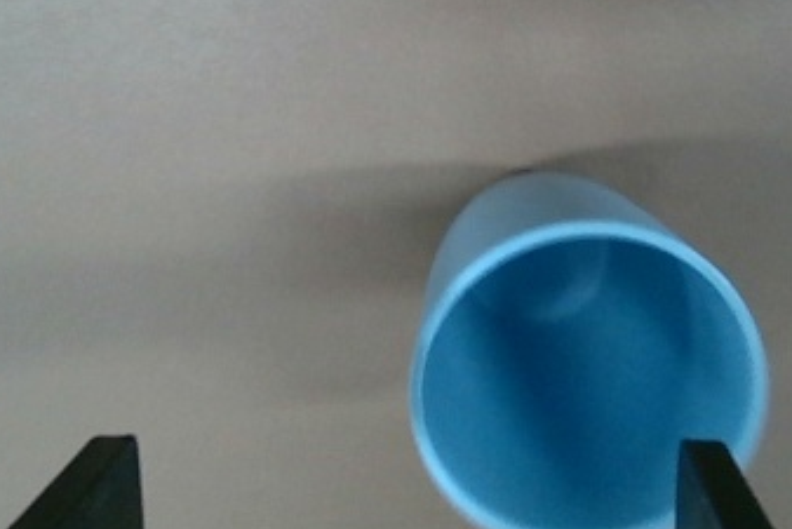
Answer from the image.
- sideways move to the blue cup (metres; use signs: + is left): -0.047
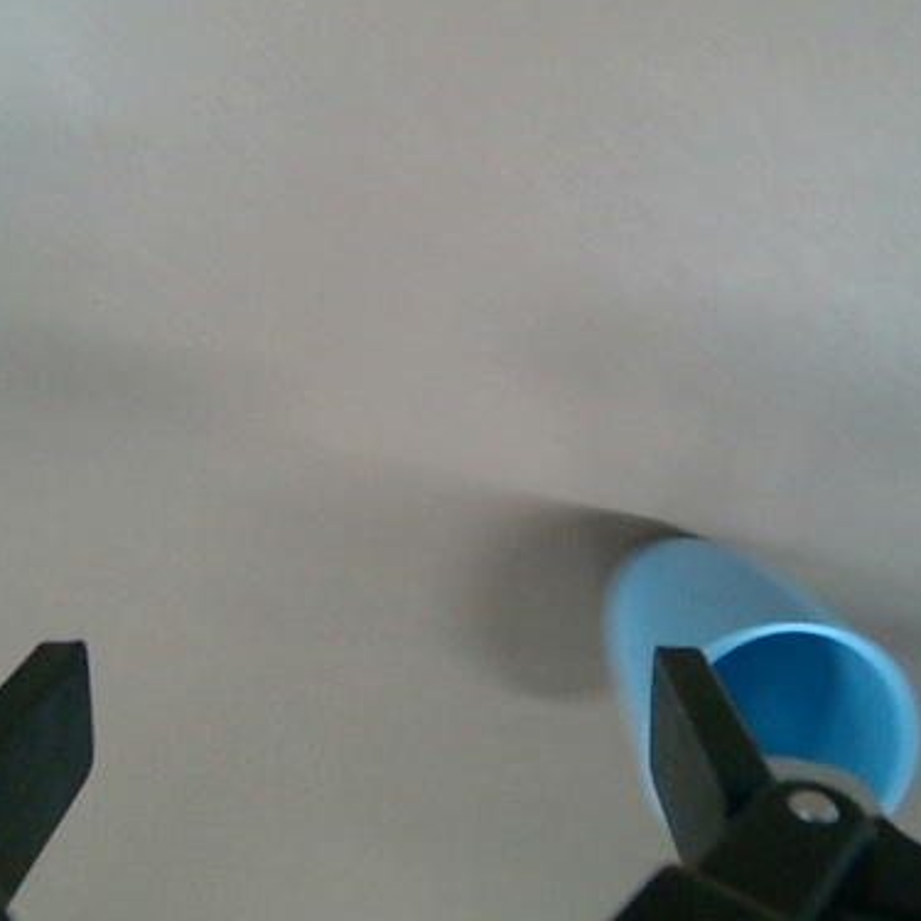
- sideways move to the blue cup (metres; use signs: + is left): -0.131
